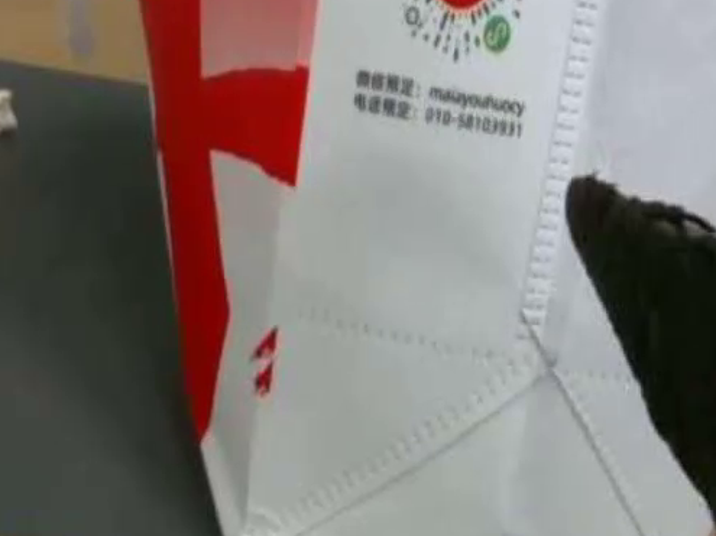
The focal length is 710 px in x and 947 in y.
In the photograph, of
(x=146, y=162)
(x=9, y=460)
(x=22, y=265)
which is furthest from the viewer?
(x=146, y=162)

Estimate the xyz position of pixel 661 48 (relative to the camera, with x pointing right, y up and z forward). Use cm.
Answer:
(10.0, 5.6, 25.4)

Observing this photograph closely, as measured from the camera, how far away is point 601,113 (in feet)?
0.848

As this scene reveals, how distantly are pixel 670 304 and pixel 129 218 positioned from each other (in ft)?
1.366

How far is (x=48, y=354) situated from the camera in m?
0.370

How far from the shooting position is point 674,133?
10.37 inches

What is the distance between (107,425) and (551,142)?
0.234m

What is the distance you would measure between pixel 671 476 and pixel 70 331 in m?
0.298

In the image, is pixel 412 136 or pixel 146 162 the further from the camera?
pixel 146 162

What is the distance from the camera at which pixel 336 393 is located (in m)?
0.277

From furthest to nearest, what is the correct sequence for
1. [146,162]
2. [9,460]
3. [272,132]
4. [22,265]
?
[146,162], [22,265], [9,460], [272,132]

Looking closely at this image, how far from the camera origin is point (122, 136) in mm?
549

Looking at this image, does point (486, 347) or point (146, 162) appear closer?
point (486, 347)

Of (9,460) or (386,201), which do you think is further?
(9,460)

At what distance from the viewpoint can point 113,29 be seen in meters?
0.694

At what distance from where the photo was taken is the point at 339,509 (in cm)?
29.5

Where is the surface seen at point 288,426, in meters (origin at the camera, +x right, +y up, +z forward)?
(-0.028, -0.047, 0.281)

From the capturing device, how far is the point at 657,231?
0.114m

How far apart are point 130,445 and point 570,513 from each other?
20.0 centimetres

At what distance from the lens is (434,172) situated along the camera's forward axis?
0.256 m

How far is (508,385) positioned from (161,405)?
0.183 meters

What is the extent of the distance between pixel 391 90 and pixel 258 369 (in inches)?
3.71

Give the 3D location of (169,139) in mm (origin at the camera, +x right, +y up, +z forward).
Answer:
(-78, 40, 281)
